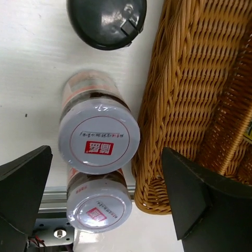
To be in line with the black cap @ (106,18), the fingertips should slide 2 mm right.
The range from the camera to the black cap @ (106,18) is 101 mm.
